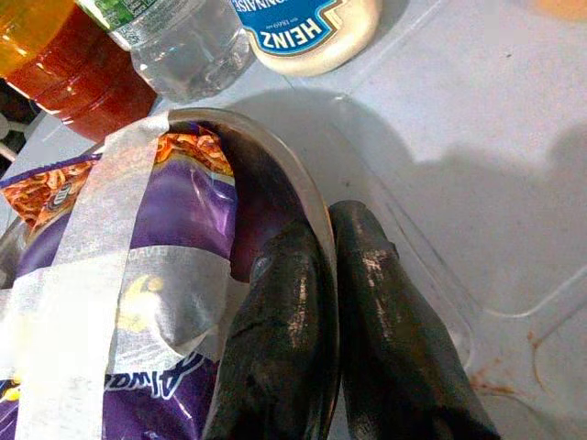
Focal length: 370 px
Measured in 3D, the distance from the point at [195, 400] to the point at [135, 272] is 38 mm.
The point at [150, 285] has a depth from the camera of 100 mm.
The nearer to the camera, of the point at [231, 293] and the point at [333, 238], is the point at [333, 238].
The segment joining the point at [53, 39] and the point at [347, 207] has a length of 188 mm.
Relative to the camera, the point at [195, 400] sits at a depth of 94 mm.
